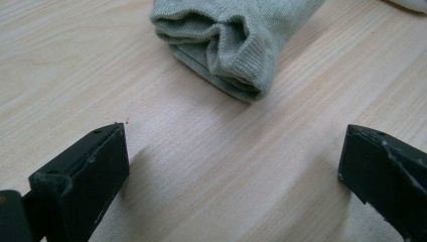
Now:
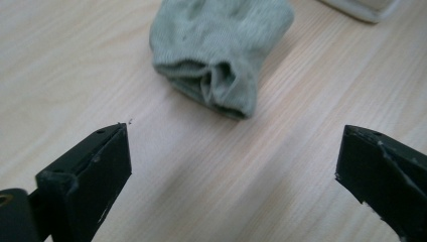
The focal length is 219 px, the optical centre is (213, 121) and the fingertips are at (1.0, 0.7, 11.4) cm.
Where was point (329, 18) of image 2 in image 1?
[369, 6]
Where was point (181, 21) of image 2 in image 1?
out of view
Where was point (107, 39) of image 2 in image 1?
[113, 7]
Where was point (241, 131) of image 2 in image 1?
[250, 117]
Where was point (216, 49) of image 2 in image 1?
[229, 5]
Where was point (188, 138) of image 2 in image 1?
[184, 118]
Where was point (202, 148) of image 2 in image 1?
[200, 132]
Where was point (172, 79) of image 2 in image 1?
[175, 46]
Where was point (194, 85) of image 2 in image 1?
[200, 54]
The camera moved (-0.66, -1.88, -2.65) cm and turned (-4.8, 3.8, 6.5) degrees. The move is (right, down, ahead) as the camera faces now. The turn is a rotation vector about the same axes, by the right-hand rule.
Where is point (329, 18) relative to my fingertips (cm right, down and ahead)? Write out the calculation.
Same point in image 1: (369, 6)
Lens distortion: small
Without the rotation = (369, 6) rotated by (4.8, -3.8, -6.5) degrees = (340, -30)
Disparity in y = -30 - 18 = -48 px
Pixels from centre = -30 - 121 = -151 px
Depth = (focal length · move down - pixels from centre · move ahead) / disparity = (219 · (-1.88) - (-151) · (-2.65)) / (-48) = (-411.72 - 400.15) / (-48) = -811.87 / (-48) = 16.9 cm
Right of the camera ≈ 9.1 cm
Down from the camera ≈ -8.0 cm
From the fingertips = (right, down, depth) - fingertips = (9.1, -8.0, 16.9) - (1.0, 0.7, 11.4) = (8.1, -8.7, 5.5) cm
Between the fingers? no
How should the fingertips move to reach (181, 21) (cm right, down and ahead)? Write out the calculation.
Same point in image 1: out of view, so can't triangulate
Depth ≈ 12.6 cm
Right of the camera = (x - centre x) · depth / focal length = (181 - 213) · 12.6 / 219 = -1.8 cm
Down from the camera = (y - centre y) · depth / focal length = (21 - 121) · 12.6 / 219 = -5.8 cm
From the fingertips = (right, down, depth) - fingertips = (-1.8, -5.8, 12.6) - (1.0, 0.7, 11.4) = (-2.8, -6.5, 1.2) cm
Between the fingers? no
